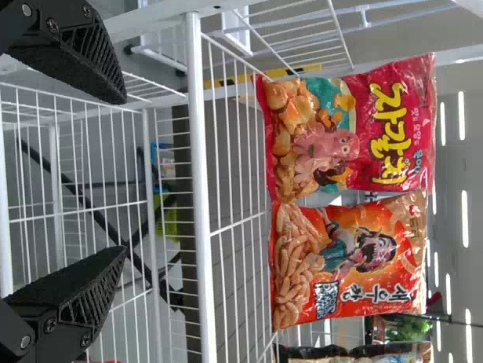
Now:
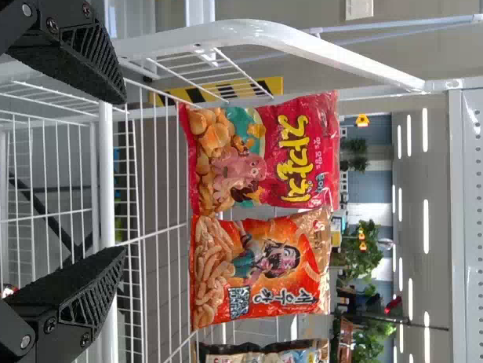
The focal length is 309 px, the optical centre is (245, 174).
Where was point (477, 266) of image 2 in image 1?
out of view
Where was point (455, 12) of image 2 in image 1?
out of view
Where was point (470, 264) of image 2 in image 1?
out of view
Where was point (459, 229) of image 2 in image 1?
out of view
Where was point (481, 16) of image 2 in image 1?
out of view
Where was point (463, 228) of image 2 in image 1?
out of view
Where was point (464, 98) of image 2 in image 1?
out of view
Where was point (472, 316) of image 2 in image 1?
out of view
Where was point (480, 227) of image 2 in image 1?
out of view
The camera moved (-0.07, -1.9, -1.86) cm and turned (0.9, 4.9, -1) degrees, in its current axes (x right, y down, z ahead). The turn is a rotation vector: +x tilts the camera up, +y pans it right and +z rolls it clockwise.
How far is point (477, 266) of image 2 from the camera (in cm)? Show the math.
Same point in image 1: out of view, so can't triangulate
Depth ≈ 39.8 cm
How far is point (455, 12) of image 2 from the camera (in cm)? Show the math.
Same point in image 1: out of view, so can't triangulate
Depth ≈ 122.3 cm
